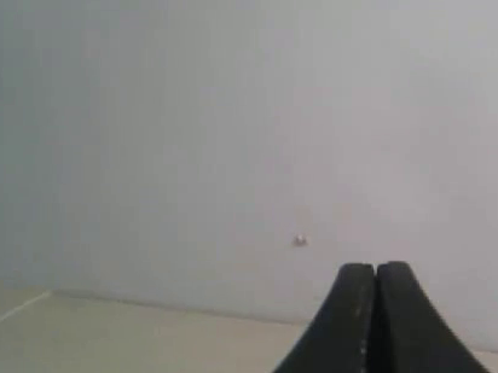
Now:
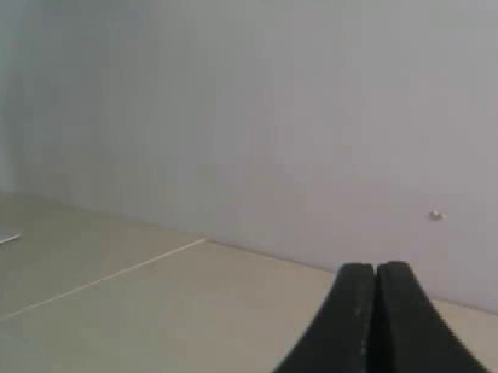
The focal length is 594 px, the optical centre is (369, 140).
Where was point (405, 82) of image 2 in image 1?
[252, 104]
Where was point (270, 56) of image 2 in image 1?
[97, 84]
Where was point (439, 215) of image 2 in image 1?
[303, 240]
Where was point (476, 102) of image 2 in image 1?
[328, 119]
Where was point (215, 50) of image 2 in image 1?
[32, 80]
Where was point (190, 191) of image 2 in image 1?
[23, 240]
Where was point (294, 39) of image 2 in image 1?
[123, 64]
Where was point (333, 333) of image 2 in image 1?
on the gripper
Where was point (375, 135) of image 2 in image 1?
[226, 162]
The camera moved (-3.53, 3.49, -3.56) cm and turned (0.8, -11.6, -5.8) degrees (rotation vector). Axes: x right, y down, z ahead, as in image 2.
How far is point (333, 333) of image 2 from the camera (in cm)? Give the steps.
In image 1: it moves with the camera, so can't triangulate
Depth by eye ≈ 8.8 cm
